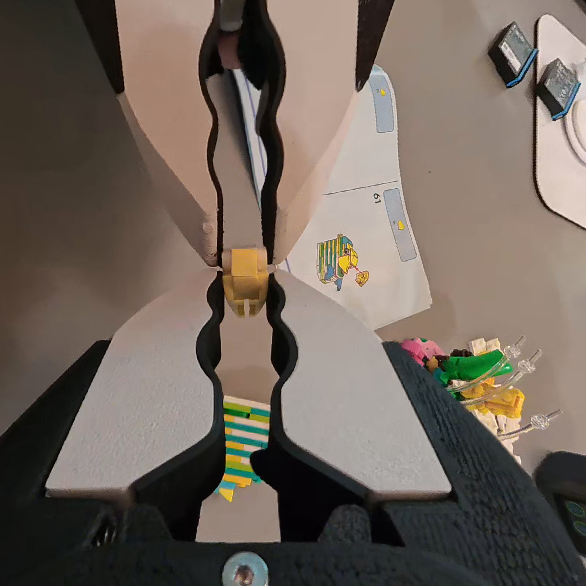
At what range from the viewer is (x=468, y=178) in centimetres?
36.6

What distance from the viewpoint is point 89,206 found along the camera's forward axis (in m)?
0.190

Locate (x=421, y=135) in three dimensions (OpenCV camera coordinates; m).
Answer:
(0.099, -0.127, 0.339)

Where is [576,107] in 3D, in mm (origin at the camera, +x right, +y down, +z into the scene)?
(292, -195, 463)

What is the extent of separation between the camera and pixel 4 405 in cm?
15.9

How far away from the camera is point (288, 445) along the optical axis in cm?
7.1

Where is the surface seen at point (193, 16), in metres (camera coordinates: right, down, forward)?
(-0.027, -0.073, 0.105)

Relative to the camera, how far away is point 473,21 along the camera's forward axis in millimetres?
401

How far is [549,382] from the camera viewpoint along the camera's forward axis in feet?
1.287

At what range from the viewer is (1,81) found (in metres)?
0.174

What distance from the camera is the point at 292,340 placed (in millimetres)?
96

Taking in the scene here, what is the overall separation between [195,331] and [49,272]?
0.404 ft

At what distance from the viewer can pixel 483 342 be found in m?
0.342
